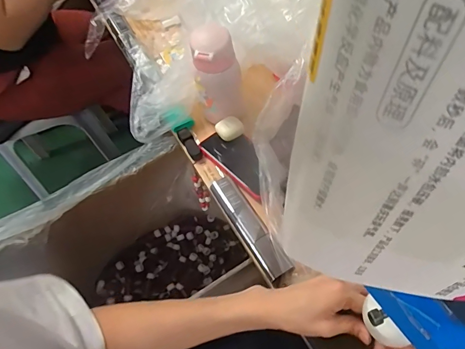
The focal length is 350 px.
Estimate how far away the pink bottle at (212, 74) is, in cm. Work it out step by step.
Opposite edges: (206, 24), (227, 117)
Physical span ≈ 16.0 cm
Apparent span = sqrt((227 - 206)^2 + (117 - 24)^2) = 95 px
Distance = focal length * physical span / apparent span = 350 * 16.0 / 95 = 58.9 cm
